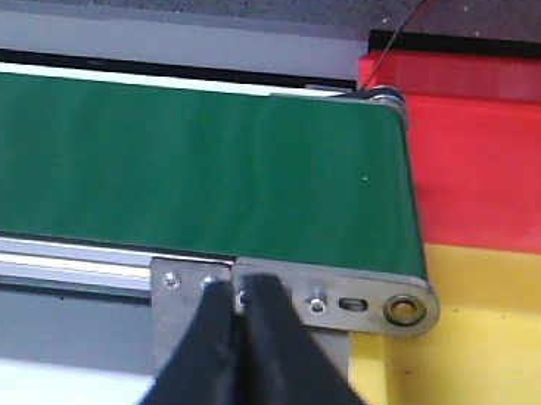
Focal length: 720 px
Operator: Camera-to-pixel (128, 274) range in centimeters? Leave out the unit.
Robot: 29.8
Operator: Am I right that pixel (280, 310) is closer to the camera than pixel (22, 268), or not?
Robot: yep
Operator: Tell me the distance from the viewpoint to pixel (327, 39). Report lengths in centimeters. Leave out the unit.
Robot: 57.1
